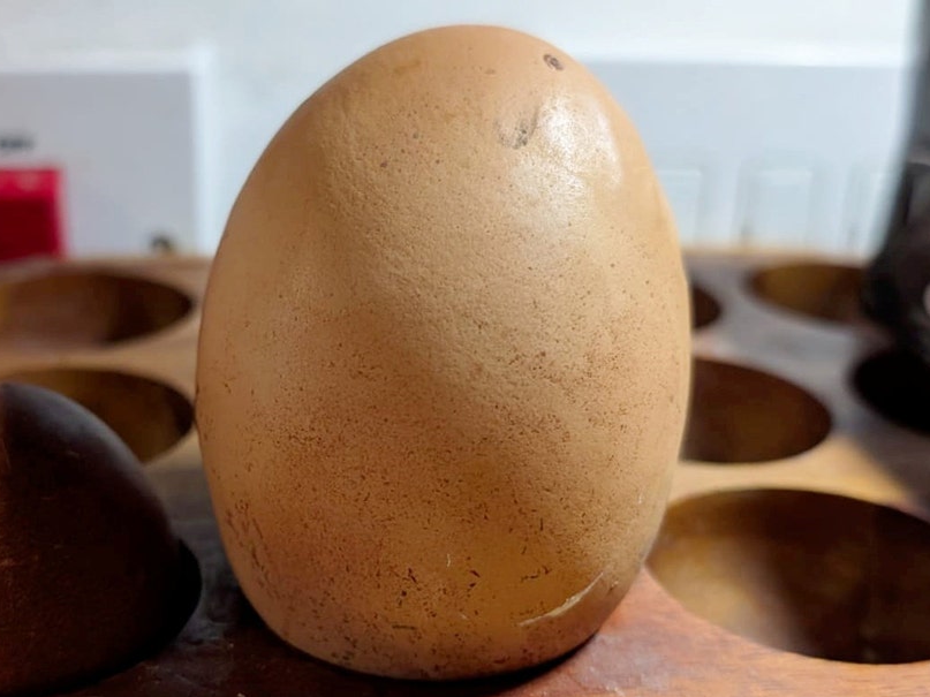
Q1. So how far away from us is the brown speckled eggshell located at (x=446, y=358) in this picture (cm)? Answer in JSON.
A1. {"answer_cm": 21.0}

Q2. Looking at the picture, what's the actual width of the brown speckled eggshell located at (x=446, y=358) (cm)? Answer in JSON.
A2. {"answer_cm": 5.7}

